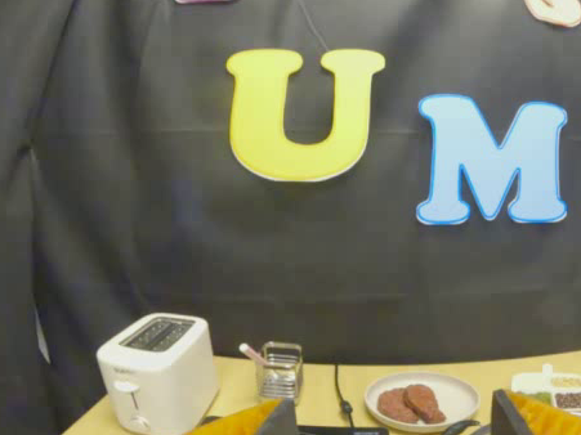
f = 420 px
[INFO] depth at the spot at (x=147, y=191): 942 mm
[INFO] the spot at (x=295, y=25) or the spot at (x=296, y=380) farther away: the spot at (x=295, y=25)
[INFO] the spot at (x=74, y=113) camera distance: 958 mm
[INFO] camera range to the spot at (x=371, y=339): 900 mm
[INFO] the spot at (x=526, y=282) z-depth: 843 mm
